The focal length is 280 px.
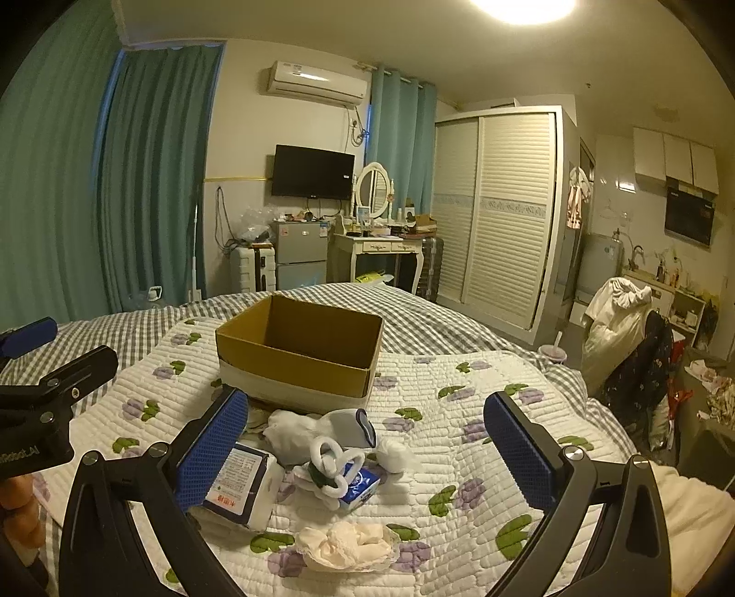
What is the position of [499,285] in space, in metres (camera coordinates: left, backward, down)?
(-1.198, -2.366, -0.206)

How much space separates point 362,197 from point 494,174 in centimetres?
125.6

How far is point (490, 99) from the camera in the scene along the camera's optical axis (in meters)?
2.407

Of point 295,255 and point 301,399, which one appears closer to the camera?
point 301,399

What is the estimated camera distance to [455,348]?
2.022 feet

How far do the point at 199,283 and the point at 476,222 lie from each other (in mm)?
2512

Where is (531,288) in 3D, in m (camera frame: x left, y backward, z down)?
(-1.377, -2.086, -0.163)

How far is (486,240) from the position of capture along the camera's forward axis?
2.411 metres

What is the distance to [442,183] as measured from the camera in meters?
2.750

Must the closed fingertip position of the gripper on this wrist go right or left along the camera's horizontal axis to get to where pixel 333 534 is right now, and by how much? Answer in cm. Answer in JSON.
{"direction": "left", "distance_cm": 2.9}

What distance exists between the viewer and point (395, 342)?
0.633 metres

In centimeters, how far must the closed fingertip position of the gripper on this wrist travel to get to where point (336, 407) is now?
24.7

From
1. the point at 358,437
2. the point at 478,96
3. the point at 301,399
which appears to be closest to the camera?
the point at 358,437

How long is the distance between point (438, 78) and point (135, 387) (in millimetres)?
3395

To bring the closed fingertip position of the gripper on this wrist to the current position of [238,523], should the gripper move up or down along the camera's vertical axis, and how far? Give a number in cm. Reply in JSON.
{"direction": "down", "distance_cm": 15.9}

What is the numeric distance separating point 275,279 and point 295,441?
1786 millimetres

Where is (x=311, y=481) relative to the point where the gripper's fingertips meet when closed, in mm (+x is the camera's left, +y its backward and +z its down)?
(57, -116, 139)

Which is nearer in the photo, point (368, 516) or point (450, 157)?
point (368, 516)

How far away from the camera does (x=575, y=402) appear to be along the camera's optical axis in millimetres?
372

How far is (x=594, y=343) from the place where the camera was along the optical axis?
1147 millimetres

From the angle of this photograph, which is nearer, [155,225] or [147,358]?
[147,358]

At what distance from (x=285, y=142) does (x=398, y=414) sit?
7.636ft

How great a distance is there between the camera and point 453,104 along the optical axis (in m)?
2.731

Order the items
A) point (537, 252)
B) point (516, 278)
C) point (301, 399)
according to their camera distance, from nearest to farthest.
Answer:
point (301, 399), point (537, 252), point (516, 278)

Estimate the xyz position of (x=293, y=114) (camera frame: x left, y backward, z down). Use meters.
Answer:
(0.623, -1.938, -1.643)

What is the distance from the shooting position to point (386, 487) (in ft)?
0.911

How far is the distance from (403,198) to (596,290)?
2407 mm
